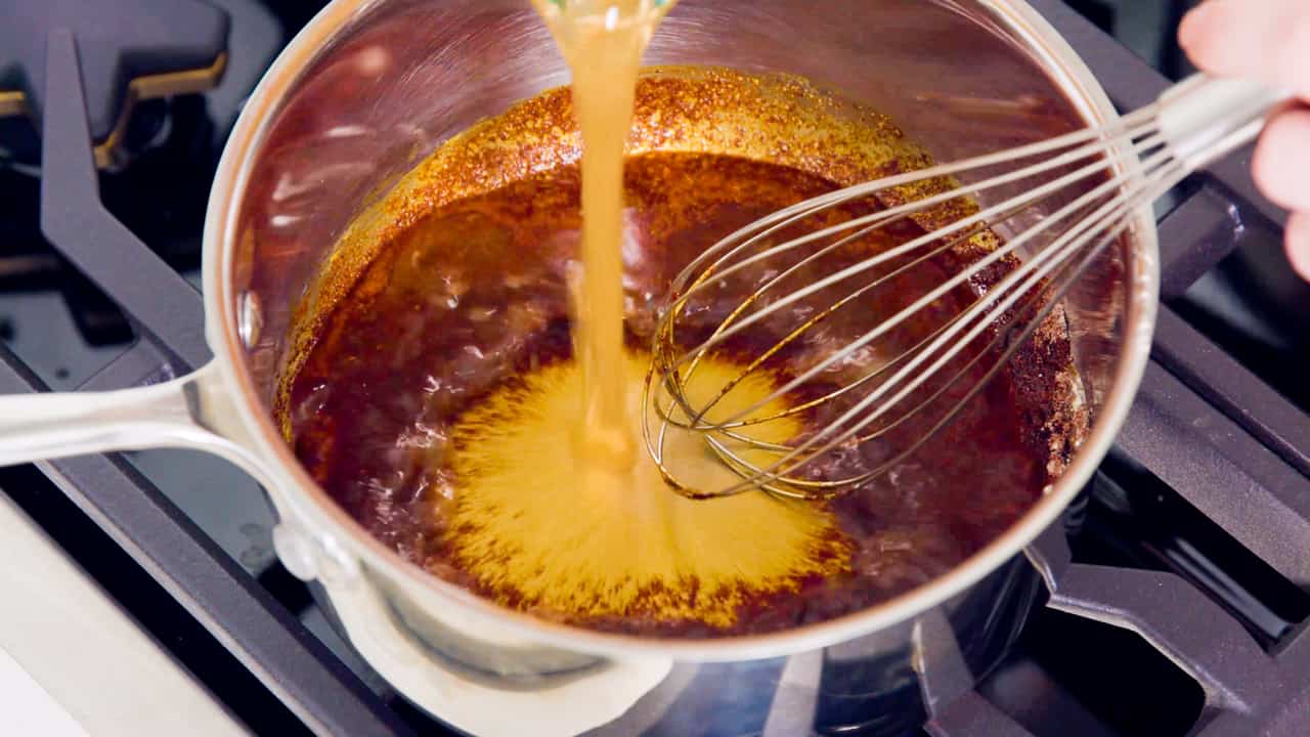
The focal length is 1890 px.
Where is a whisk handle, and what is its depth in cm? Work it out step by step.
Position in the image: (1215, 116)
Edge pixels: (1161, 133), (1290, 93)
Size in pixels = sqrt((1290 - 1161)**2 + (133 - 93)**2) = 135 px
True size ~ 2.4 cm
Depth = focal length * true size / size in pixels = 1890 * 2.4 / 135 = 33.6 cm
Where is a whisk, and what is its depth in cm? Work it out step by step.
Position in the image: (842, 290)
Edge pixels: (649, 442), (1277, 91)
Size in pixels = sqrt((1277 - 649)**2 + (442 - 91)**2) = 719 px
True size ~ 15.8 cm
Depth = focal length * true size / size in pixels = 1890 * 15.8 / 719 = 41.5 cm
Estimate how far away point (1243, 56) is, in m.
0.329
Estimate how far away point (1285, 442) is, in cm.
39.7
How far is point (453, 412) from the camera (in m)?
0.411
